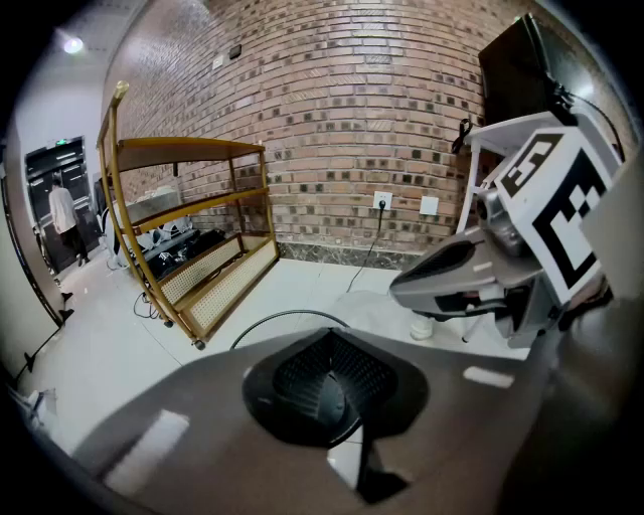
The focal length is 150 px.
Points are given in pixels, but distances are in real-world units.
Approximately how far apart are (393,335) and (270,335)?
0.451 m

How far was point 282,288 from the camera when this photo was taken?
0.730 m

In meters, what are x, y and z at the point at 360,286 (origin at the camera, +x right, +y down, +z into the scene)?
(0.171, 0.155, 0.739)

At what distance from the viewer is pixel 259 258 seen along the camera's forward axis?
742 mm

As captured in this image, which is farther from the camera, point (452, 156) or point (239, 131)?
point (239, 131)

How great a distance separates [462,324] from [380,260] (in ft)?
1.696

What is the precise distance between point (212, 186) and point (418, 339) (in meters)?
1.426

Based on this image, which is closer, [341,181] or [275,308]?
[275,308]

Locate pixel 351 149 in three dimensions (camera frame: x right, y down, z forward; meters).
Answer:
(0.118, -0.497, 0.625)

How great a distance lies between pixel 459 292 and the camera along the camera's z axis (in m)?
0.087

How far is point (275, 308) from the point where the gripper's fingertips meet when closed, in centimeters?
58.2

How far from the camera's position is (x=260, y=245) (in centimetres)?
74.2

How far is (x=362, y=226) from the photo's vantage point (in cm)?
79.4

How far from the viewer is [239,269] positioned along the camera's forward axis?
0.613 m

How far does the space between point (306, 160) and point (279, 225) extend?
41.0cm

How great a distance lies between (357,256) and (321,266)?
220 millimetres

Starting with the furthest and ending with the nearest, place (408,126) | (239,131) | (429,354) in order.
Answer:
(239,131) → (408,126) → (429,354)

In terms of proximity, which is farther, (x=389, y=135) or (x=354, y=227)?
(x=354, y=227)

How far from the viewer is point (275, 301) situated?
0.652 metres

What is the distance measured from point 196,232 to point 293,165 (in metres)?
1.042

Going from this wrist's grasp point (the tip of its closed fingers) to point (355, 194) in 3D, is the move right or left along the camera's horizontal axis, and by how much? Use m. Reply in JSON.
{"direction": "right", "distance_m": 0.138}

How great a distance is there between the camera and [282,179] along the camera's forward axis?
0.762 meters

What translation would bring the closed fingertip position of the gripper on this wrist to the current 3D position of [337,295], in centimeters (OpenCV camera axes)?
(4.4, 13.2, 57.8)

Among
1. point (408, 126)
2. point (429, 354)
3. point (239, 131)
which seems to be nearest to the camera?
point (429, 354)

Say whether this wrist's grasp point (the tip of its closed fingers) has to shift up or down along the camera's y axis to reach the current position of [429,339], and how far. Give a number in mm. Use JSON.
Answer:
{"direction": "down", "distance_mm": 254}

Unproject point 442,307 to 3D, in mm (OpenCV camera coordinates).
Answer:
(93, 42, 101)

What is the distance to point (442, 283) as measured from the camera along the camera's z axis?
3.89 inches
